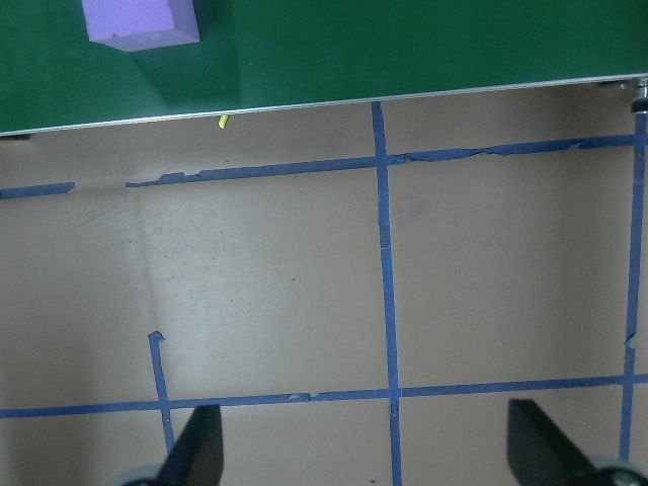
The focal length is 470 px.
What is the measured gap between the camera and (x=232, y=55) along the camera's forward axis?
363 mm

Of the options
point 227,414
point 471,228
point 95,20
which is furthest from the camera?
point 227,414

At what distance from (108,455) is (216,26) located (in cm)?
46.4

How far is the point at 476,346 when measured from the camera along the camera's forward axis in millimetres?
480

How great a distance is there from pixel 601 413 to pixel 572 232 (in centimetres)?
19.9

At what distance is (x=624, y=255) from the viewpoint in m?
0.456

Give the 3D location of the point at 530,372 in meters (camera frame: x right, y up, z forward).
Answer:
(0.208, -0.134, 0.483)

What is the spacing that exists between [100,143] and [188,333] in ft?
0.687

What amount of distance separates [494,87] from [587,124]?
137 mm

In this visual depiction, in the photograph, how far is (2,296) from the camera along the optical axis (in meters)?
0.491

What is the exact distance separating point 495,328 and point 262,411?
0.260 meters

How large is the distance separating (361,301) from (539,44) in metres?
0.273

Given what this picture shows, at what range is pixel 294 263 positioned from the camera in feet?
1.546

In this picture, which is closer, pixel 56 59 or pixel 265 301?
pixel 56 59

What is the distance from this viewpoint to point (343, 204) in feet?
1.500

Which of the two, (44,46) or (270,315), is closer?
(44,46)

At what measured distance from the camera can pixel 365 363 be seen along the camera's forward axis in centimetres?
48.9

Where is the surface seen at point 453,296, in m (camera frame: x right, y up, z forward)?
(0.126, -0.054, 0.471)

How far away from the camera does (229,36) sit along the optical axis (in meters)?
0.361

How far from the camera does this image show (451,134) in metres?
0.440

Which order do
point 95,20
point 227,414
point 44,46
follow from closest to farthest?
1. point 95,20
2. point 44,46
3. point 227,414

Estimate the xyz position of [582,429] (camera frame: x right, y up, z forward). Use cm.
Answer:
(26.9, -19.8, 49.3)

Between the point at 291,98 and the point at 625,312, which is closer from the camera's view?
the point at 291,98
